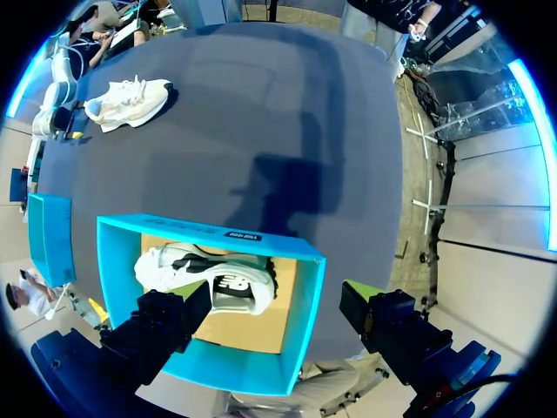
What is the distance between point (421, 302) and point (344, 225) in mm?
1726

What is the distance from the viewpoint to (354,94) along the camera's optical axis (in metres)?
0.36

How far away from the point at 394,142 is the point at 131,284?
2.326 ft

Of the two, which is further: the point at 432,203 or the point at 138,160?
the point at 432,203

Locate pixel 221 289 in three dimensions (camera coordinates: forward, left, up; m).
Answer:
(0.303, 0.101, -0.139)

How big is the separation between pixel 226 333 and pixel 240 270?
209 mm

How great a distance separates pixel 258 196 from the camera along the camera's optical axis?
0.35 meters

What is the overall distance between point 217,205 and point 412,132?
1683 millimetres

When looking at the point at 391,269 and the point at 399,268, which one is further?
the point at 399,268

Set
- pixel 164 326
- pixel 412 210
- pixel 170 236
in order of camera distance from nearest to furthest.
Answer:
pixel 164 326 → pixel 170 236 → pixel 412 210

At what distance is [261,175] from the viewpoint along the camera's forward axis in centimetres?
35.3

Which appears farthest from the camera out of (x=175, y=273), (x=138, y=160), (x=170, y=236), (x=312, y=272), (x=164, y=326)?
(x=138, y=160)

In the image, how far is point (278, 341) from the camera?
0.35 metres

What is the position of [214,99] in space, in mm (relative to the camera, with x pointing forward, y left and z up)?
(346, 143, 259)

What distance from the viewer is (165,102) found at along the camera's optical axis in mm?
339

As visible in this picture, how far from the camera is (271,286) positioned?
0.27 metres

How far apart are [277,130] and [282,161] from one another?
7.0 centimetres

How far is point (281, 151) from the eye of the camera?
35.4 cm

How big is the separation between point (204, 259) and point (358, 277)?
32.1 cm

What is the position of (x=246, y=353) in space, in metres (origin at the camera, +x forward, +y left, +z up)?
(0.337, 0.072, -0.332)

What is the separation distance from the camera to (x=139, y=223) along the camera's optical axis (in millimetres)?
227

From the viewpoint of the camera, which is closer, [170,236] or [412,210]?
[170,236]

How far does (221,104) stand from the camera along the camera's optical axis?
1.138ft
